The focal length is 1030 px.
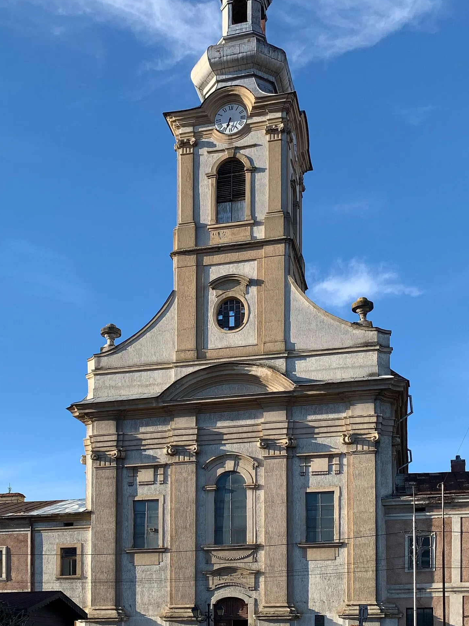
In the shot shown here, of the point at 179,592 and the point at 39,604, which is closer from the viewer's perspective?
the point at 39,604

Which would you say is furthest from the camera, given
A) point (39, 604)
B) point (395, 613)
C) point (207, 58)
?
point (207, 58)

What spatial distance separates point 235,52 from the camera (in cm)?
5396

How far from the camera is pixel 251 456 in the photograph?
152 feet

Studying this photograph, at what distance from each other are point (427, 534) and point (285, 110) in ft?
69.5

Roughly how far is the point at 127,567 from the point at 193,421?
7059 millimetres

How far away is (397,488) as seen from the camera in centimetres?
4667

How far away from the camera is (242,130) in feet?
167

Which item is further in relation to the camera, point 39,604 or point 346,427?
point 346,427

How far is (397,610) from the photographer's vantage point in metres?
43.1

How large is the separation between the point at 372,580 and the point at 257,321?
41.3 feet

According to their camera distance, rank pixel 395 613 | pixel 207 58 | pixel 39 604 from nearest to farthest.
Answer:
pixel 39 604, pixel 395 613, pixel 207 58

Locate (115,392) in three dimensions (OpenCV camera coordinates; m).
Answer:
(-5.68, 3.77, 49.26)

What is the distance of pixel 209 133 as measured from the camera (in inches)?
2029

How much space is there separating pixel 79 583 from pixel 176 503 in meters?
5.92

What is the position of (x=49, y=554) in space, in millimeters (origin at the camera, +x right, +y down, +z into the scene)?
(-8574, 11153, 48316)

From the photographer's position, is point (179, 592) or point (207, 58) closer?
point (179, 592)

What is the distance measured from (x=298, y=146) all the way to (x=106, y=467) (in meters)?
19.5

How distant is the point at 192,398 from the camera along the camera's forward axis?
1870 inches

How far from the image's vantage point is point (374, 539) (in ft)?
143

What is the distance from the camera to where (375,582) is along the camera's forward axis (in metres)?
43.2

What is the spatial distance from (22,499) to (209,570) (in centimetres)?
1413

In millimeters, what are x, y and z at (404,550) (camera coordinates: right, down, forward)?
(7133, 9939, 43851)
